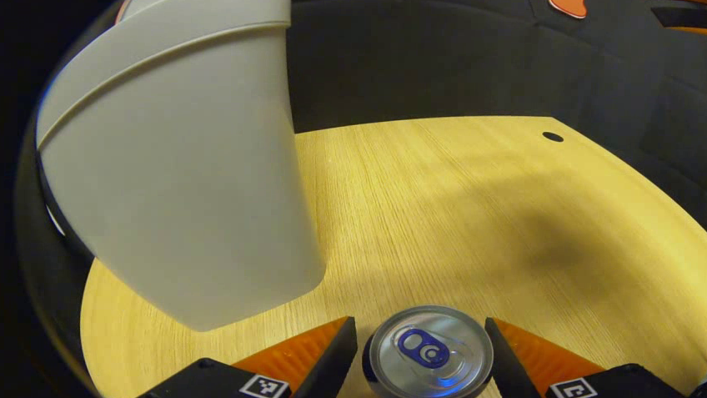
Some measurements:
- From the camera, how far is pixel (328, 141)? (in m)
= 0.536
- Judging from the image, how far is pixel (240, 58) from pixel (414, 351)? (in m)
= 0.199
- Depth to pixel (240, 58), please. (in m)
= 0.123
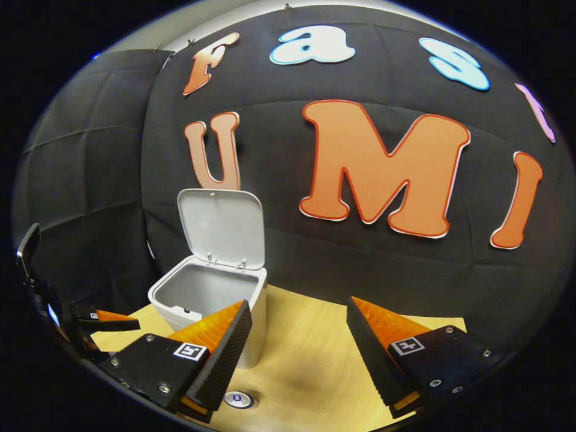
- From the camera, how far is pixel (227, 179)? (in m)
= 0.528
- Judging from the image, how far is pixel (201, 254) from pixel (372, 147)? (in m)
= 0.453
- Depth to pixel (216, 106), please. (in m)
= 0.458
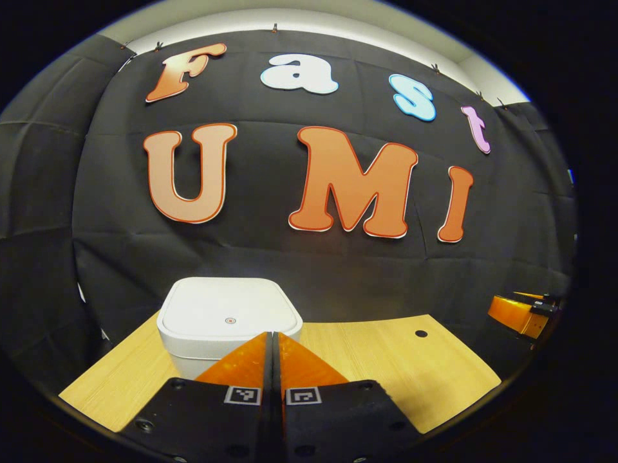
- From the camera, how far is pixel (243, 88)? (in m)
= 0.451
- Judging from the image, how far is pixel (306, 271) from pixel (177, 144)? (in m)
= 0.589
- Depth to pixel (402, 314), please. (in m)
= 0.738
